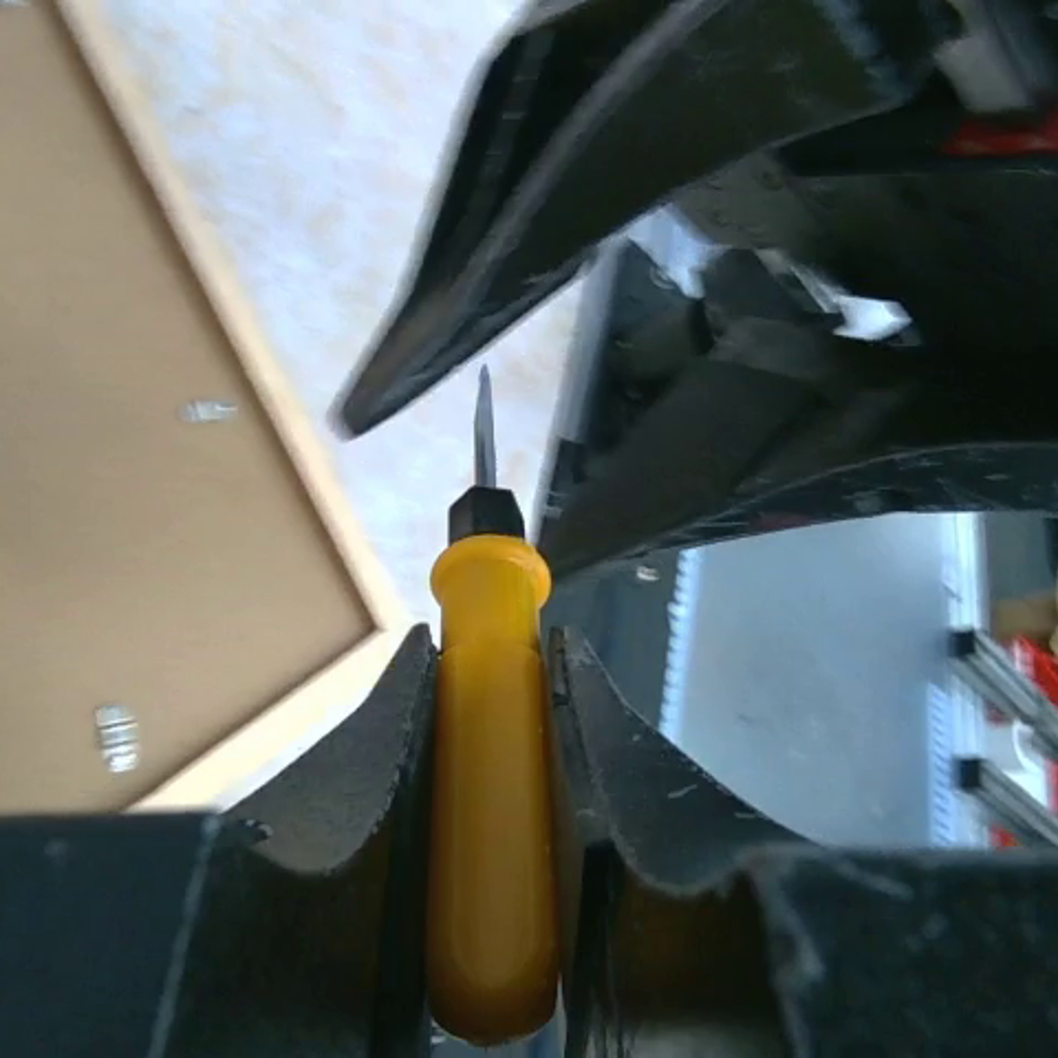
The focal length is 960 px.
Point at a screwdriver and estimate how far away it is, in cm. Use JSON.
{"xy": [488, 869], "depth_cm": 10.4}
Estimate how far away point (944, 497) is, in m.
0.159
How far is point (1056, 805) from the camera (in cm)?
93.2
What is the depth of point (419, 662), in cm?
13.2
